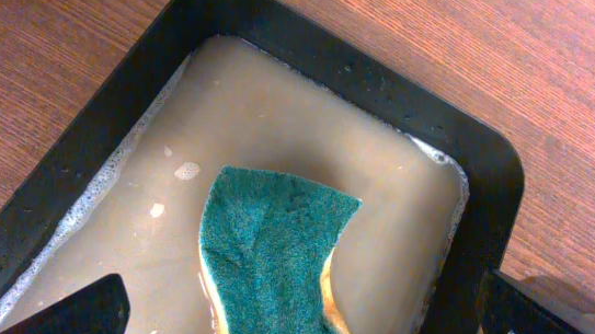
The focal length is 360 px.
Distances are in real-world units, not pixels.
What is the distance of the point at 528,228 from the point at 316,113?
0.488 feet

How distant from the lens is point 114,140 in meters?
0.17

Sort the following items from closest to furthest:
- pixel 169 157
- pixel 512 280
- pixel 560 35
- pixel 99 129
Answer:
pixel 512 280, pixel 99 129, pixel 169 157, pixel 560 35

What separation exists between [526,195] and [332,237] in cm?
14.3

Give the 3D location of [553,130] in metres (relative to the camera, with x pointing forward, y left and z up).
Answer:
(0.236, -0.175, 0.025)

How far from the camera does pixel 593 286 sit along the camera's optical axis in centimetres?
21.1

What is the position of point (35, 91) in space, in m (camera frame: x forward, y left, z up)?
(0.186, 0.136, 0.039)

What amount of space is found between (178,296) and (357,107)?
0.14 metres

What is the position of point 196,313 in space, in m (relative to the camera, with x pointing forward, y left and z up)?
(0.168, 0.047, -0.069)

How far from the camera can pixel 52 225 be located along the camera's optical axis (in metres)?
0.16

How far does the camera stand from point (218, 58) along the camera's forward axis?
7.94 inches

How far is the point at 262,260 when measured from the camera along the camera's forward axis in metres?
0.15

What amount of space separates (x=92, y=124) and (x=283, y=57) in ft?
0.34

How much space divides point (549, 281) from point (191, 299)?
0.671ft

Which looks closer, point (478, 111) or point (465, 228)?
point (465, 228)

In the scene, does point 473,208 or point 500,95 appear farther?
point 500,95

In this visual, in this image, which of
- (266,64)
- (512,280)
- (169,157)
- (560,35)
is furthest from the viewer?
(560,35)

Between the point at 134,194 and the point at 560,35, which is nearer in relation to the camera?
the point at 134,194

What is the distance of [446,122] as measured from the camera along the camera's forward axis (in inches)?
7.23

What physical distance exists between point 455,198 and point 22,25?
25.8 centimetres

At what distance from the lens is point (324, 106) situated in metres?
0.20

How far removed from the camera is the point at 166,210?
0.581 ft

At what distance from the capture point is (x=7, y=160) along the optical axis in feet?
0.57
